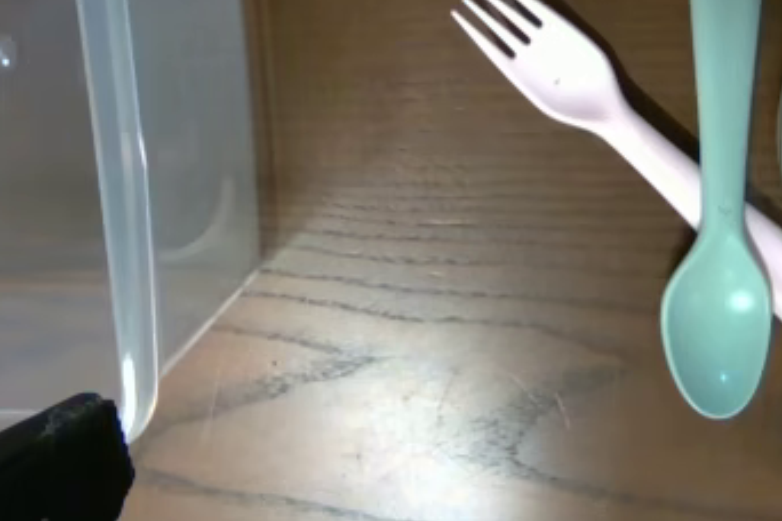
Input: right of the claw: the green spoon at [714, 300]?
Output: Yes
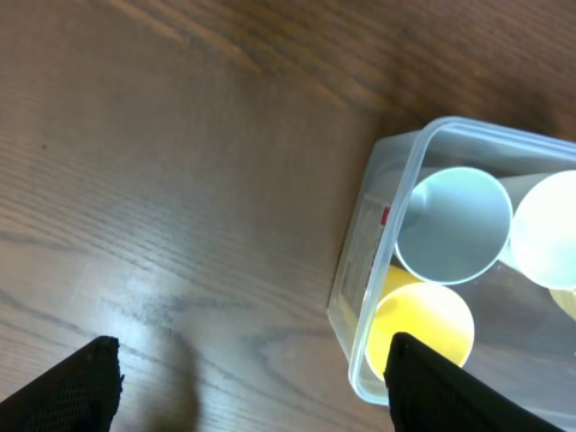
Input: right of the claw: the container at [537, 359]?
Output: Yes
